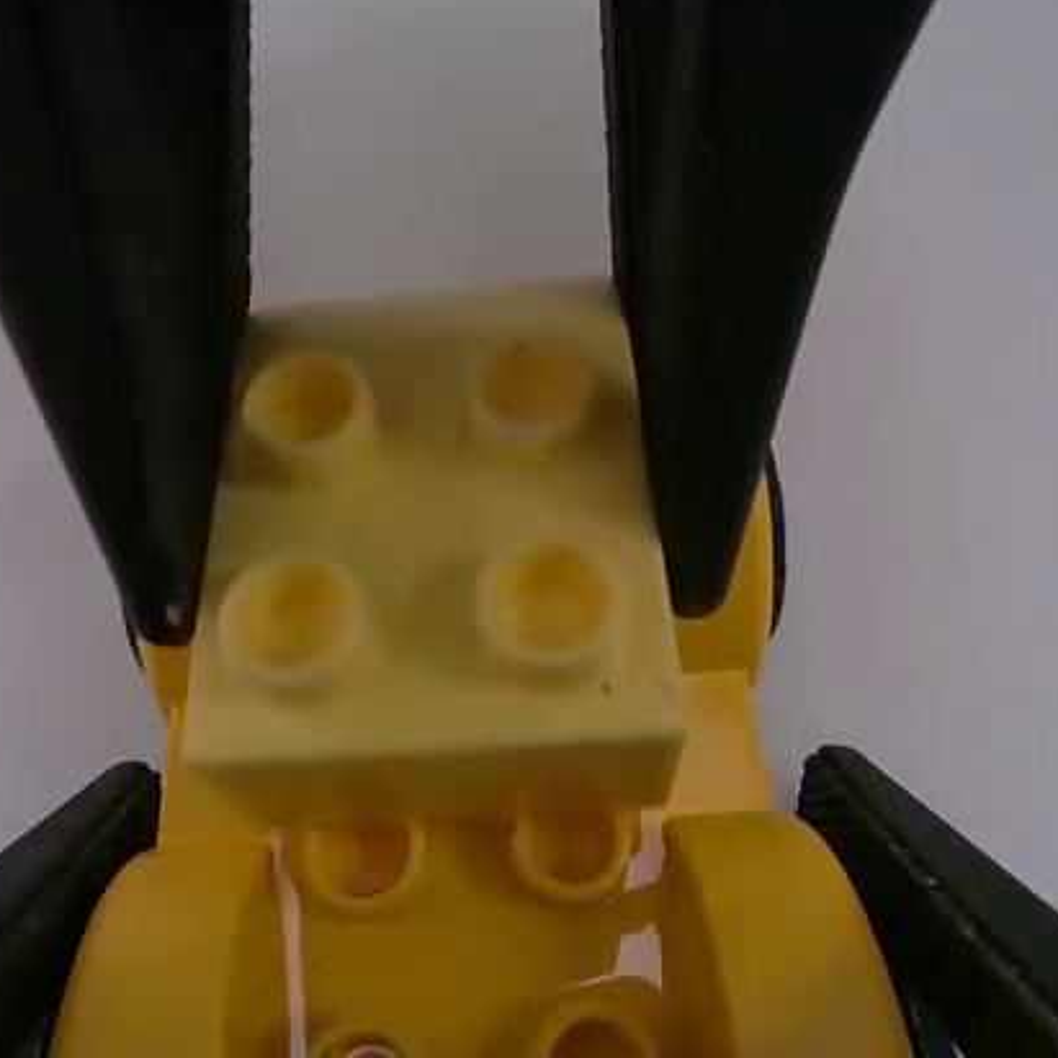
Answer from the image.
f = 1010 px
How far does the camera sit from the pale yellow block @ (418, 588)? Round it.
7 centimeters

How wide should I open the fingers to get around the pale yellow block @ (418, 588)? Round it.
3 centimeters

